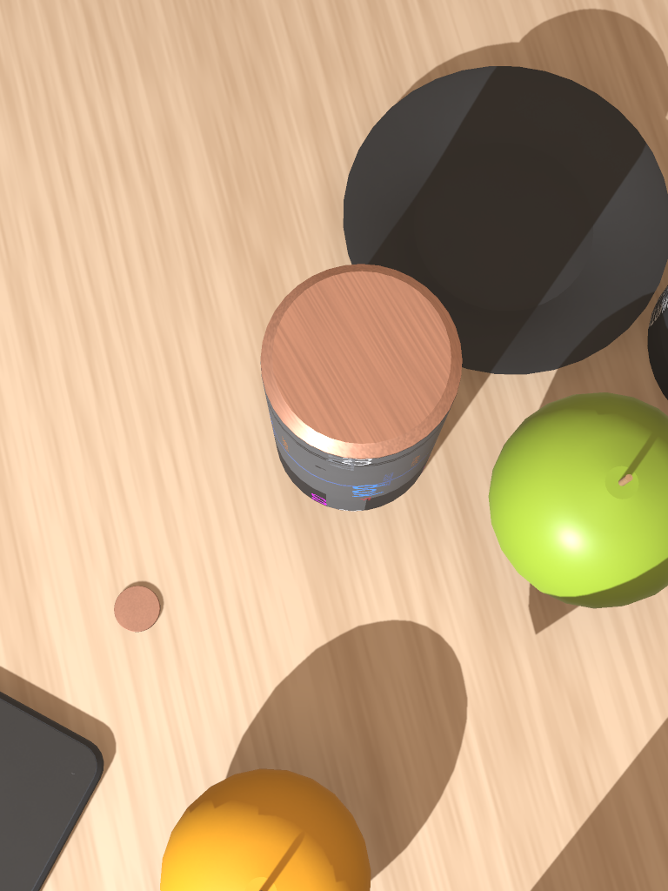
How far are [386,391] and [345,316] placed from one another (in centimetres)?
2.8

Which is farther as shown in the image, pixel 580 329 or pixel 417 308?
pixel 580 329

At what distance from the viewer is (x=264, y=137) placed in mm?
525

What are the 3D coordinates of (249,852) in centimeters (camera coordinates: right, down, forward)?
(-2.9, 13.8, 39.6)

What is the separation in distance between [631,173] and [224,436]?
0.692ft

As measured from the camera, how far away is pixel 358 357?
1.237 feet

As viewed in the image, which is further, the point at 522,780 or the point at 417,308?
the point at 522,780

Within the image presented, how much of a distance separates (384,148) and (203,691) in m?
0.244

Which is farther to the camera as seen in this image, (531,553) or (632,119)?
(632,119)

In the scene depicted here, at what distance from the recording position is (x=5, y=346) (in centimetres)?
50.4

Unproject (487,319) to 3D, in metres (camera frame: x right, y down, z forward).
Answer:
(0.066, -0.054, 0.500)

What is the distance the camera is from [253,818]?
0.403 m

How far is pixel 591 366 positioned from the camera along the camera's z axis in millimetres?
504

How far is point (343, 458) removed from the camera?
0.376 m

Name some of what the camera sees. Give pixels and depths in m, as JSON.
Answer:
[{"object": "plate", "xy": [513, 213], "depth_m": 0.513}]

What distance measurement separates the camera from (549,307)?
50.3 centimetres

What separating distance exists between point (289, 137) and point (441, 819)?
0.301 meters

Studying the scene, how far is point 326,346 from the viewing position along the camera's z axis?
0.378 m
